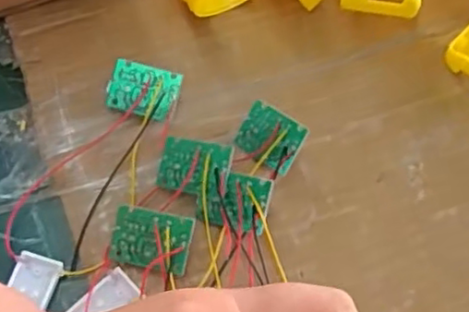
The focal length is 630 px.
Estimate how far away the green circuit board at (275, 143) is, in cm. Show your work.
Edge pixels: (241, 122), (296, 156)
Real size ~ 3.2 cm
Size in pixels = sqrt((296 - 241)**2 + (156 - 122)**2) = 65 px
Depth = focal length * real size / size in pixels = 630 * 3.2 / 65 = 31.0 cm
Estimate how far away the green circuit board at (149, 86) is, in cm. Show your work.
Edge pixels: (108, 82), (178, 100)
Real size ~ 3.8 cm
Size in pixels = sqrt((178 - 108)**2 + (100 - 82)**2) = 72 px
Depth = focal length * real size / size in pixels = 630 * 3.8 / 72 = 33.2 cm
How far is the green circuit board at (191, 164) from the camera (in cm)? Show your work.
Edge pixels: (159, 158), (227, 172)
Real size ~ 3.3 cm
Size in pixels = sqrt((227 - 159)**2 + (172 - 158)**2) = 69 px
Depth = focal length * real size / size in pixels = 630 * 3.3 / 69 = 30.1 cm
